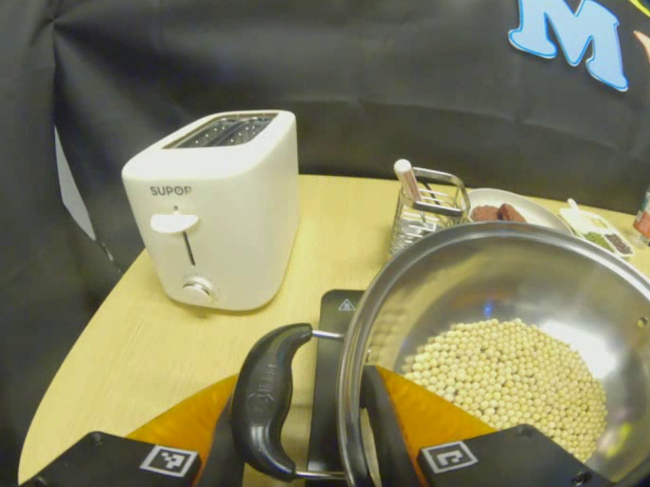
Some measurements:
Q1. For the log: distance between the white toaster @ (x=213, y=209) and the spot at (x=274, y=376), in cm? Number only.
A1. 14.7

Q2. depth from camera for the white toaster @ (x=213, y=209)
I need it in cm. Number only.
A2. 20.9

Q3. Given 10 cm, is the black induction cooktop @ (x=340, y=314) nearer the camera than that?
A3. No

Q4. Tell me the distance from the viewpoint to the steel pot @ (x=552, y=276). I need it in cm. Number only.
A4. 20.9

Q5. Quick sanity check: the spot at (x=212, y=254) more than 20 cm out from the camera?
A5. Yes

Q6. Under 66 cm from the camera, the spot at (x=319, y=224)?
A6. Yes

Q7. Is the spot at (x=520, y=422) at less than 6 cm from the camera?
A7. No

